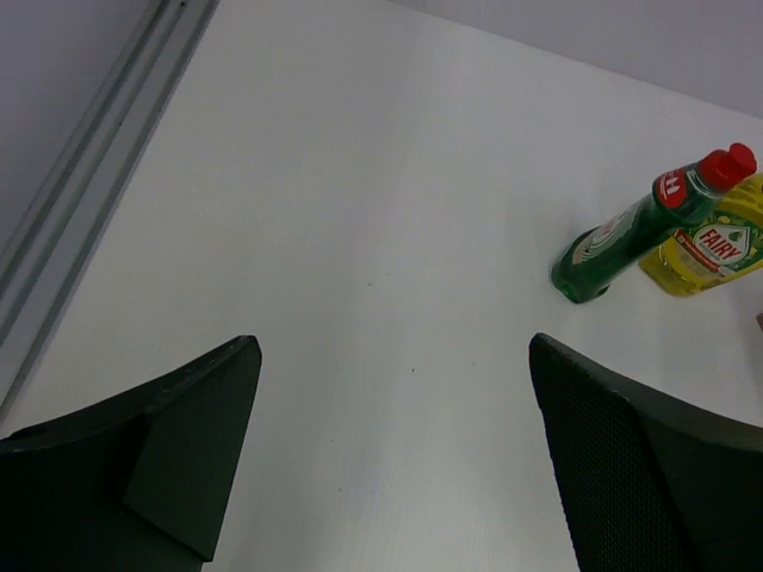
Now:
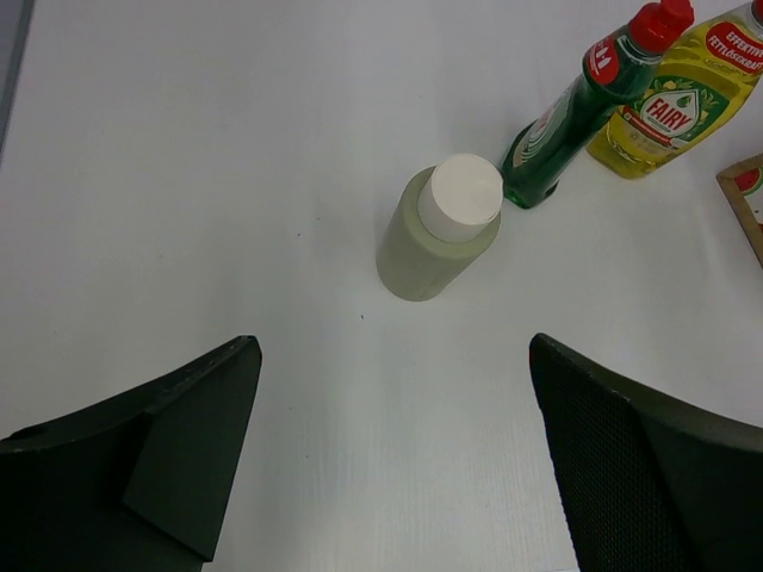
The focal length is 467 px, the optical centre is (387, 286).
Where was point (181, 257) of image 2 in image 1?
[264, 282]
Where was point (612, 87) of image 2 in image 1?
[677, 211]
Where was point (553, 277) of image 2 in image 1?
hidden
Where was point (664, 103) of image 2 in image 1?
[717, 234]
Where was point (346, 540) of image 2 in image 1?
out of view
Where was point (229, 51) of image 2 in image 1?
[340, 119]
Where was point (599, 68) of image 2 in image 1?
[667, 193]
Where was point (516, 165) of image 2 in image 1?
[575, 262]
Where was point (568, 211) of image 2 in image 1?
[614, 313]
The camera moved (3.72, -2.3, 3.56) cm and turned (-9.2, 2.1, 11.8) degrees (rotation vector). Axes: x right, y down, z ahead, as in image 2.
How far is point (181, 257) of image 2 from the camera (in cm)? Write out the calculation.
Match in image 1: (264, 282)
Lens distortion: small
Corrected for the turn = (264, 282) rotated by (9.2, -2.1, -11.8) degrees = (238, 234)
Disparity in x = 238 - 181 = 57 px
Pixels from centre = 238 - 387 = -149 px
Depth = (focal length * move right - pixels from centre * move ahead) / disparity = (467 * 3.72 - (-149) * 3.56) / 57 = (1737.24 - (-530.44)) / 57 = 2267.68 / 57 = 39.8 cm
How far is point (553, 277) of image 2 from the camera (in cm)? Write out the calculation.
Match in image 1: hidden, so can't triangulate
Depth by eye: about 43.9 cm
